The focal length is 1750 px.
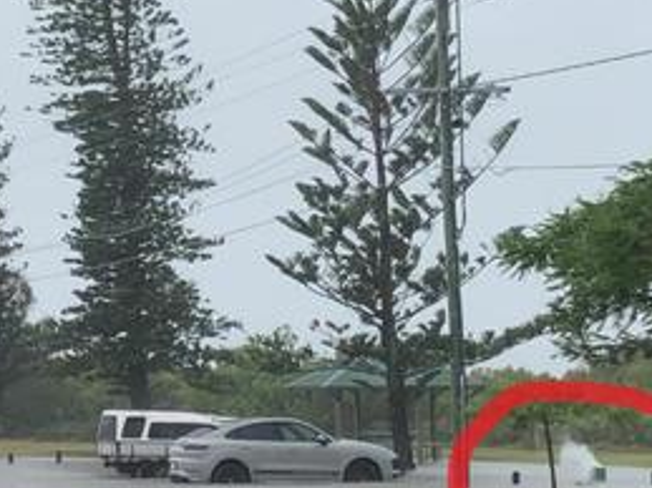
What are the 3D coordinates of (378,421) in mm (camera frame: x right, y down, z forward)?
(1815, 6082, 60022)

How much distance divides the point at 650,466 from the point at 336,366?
1089 centimetres

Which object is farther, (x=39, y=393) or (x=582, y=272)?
(x=39, y=393)

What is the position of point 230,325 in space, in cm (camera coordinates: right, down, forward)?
(-337, 289, 6207)

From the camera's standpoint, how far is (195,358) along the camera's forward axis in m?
61.1

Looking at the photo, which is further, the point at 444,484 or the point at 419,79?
the point at 419,79

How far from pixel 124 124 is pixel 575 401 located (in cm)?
3751

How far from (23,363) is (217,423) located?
34992 millimetres

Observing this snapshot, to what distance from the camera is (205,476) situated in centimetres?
3536

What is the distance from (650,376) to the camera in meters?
60.9

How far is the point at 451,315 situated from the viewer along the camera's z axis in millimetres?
34753

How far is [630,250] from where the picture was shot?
1850 centimetres

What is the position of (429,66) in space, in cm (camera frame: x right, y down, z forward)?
(257, -442, 4351)

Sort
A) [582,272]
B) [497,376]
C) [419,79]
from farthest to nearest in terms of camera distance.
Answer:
[497,376] → [419,79] → [582,272]

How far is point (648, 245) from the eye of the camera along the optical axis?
1849cm

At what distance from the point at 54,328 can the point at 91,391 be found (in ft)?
55.2

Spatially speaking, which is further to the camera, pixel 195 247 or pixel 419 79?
pixel 195 247

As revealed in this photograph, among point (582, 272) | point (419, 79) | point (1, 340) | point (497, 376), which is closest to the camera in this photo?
point (582, 272)

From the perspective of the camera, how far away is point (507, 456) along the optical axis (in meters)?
49.7

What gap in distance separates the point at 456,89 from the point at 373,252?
12592 mm

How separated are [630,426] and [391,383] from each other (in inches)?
423

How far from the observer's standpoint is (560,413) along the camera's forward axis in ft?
82.7

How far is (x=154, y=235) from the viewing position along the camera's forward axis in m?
60.9
